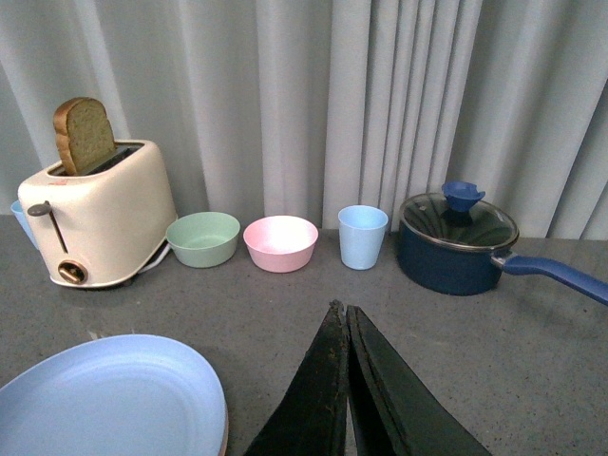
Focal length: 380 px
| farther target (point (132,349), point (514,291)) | point (514,291) |
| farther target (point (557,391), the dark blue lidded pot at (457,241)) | dark blue lidded pot at (457,241) |
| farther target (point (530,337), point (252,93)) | point (252,93) |
